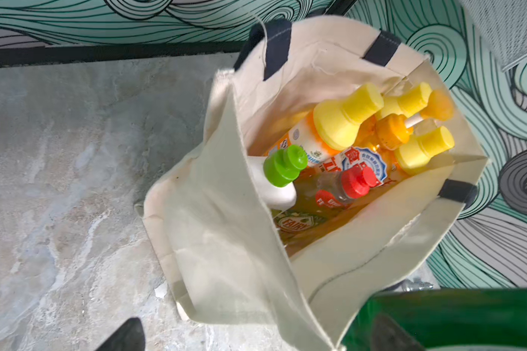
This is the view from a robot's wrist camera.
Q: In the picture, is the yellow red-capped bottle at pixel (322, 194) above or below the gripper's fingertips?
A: above
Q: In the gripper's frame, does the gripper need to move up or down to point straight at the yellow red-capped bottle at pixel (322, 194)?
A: down
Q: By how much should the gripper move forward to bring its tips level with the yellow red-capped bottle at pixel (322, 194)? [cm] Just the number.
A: 18.8
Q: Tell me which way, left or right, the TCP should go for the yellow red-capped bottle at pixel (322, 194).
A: right
